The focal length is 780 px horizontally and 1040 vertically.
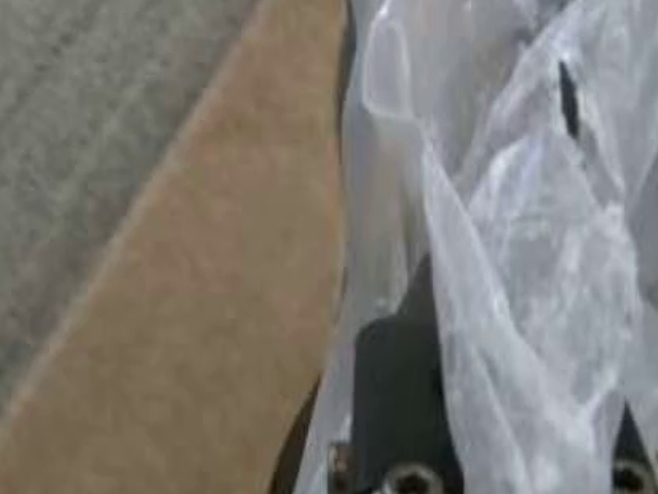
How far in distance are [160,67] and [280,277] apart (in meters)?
0.15

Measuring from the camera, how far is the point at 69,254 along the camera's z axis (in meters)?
0.46

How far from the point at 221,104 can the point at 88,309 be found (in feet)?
0.46

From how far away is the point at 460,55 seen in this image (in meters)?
0.13

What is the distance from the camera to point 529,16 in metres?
0.12

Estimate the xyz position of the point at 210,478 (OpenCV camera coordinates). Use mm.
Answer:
(-60, 90, 401)

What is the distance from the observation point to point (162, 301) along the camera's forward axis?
44.8 cm

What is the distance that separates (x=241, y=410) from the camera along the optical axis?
42.1 cm

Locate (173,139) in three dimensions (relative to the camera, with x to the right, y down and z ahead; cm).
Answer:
(-9.7, -5.0, 50.9)

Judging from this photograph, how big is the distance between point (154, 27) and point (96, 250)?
0.14 m

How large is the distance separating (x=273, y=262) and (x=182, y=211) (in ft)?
0.20

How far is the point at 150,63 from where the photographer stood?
21.15 inches

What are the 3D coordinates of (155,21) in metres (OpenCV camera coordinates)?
(-0.117, -0.115, 0.555)

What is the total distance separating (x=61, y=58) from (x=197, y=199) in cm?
12.7

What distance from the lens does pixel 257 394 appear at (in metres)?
0.43

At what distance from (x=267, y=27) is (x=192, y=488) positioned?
26.7cm

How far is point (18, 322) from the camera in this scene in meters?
0.44

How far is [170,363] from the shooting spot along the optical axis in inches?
16.93
